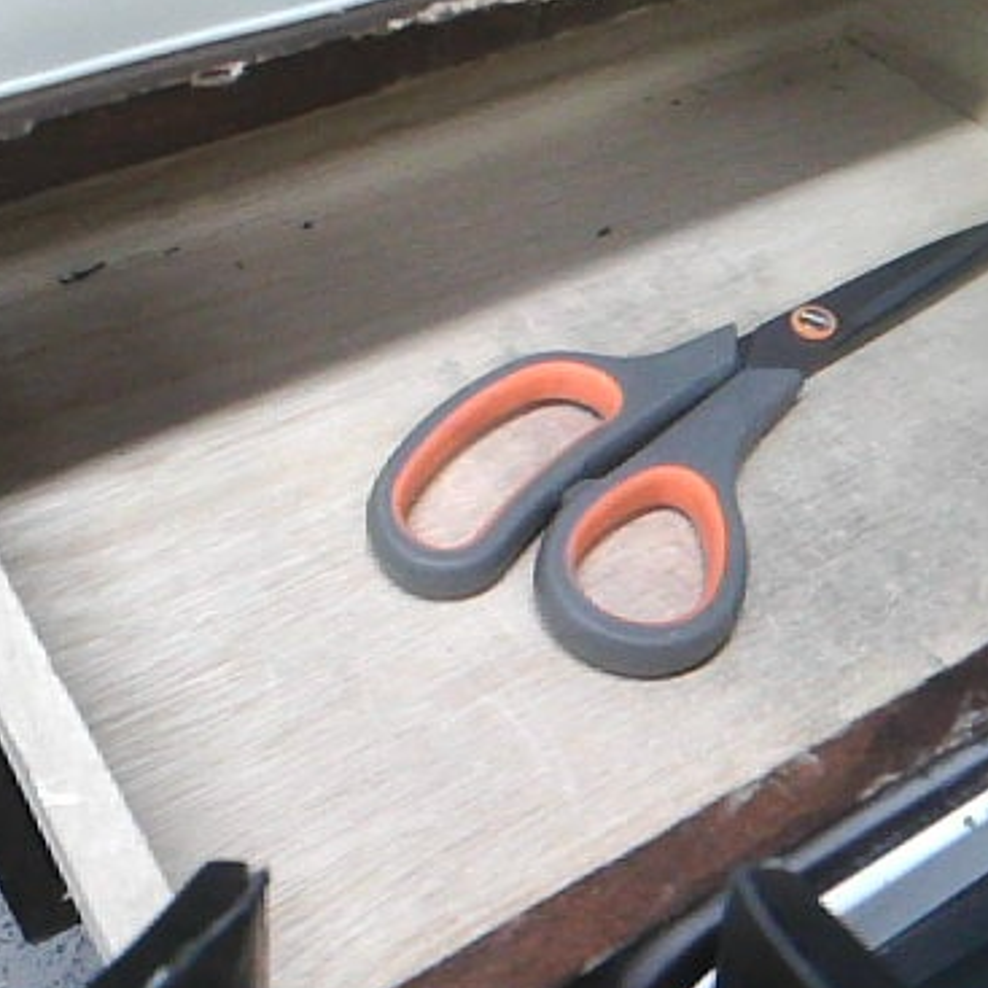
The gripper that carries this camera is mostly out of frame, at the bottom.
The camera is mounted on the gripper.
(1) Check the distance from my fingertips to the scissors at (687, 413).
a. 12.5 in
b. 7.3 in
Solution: b
